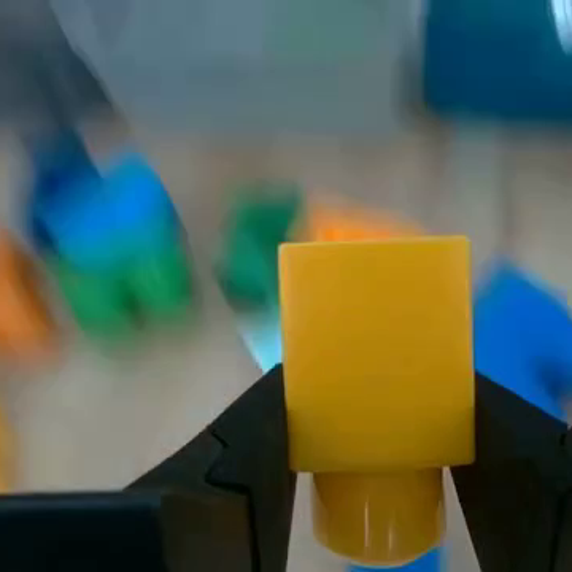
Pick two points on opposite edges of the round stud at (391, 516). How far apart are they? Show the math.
Actual size ≈ 2.3 cm
Opposite edges: (313, 520), (443, 515)
Size in the image = √((443 - 313)² + (520 - 515)²) = 130 px
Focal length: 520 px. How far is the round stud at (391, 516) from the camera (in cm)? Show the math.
Depth = focal length × actual size / size in the image = 520 × 2.3 / 130 = 9.2 cm
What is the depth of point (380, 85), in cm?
27.0
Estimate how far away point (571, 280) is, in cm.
27.1
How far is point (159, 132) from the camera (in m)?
0.33
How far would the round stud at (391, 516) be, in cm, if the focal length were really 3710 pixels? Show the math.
Depth = focal length × actual size / size in the image = 3710 × 2.3 / 130 = 65.6 cm
